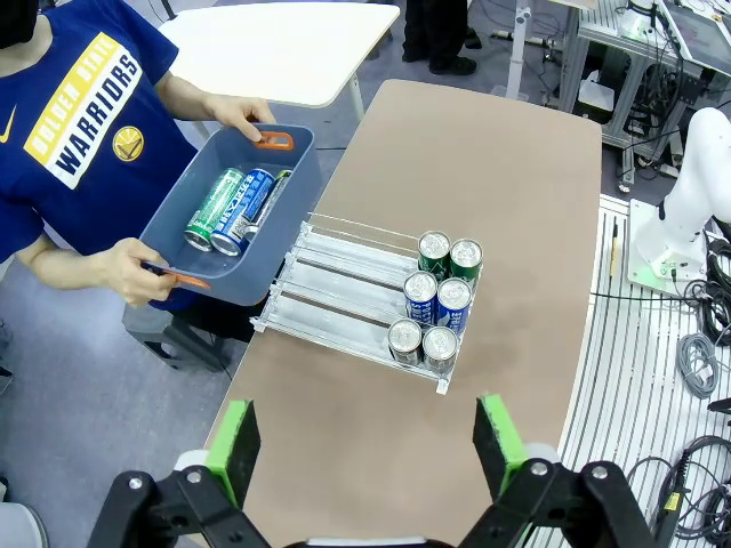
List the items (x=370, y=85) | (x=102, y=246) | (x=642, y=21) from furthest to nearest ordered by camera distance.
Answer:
(x=370, y=85) → (x=642, y=21) → (x=102, y=246)

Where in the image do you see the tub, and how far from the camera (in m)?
[288,218], 0.626 m

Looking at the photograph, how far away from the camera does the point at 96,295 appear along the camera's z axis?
197.4 centimetres

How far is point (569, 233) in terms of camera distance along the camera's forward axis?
775mm

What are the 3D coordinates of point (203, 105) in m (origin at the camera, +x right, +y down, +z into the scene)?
(-0.316, -0.332, 0.706)

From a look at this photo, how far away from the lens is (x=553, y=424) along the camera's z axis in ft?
2.06

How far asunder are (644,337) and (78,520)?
7.870ft

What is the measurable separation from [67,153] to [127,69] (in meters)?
0.18

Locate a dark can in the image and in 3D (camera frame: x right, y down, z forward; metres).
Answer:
(234, 206), at (-0.214, -0.115, 0.634)

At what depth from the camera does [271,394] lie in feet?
2.37

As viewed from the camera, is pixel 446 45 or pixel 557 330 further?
pixel 446 45

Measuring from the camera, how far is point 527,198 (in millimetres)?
823

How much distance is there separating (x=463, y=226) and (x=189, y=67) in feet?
3.79

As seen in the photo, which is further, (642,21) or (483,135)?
(642,21)

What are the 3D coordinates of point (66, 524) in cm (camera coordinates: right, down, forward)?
(-151.5, 124.7, 139.2)

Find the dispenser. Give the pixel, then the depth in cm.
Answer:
(344, 280), 79.2 cm

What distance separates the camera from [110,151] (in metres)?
0.58

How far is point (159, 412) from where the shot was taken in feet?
5.39

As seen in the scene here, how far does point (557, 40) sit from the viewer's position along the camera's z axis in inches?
91.66

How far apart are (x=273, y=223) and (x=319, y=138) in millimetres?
1792
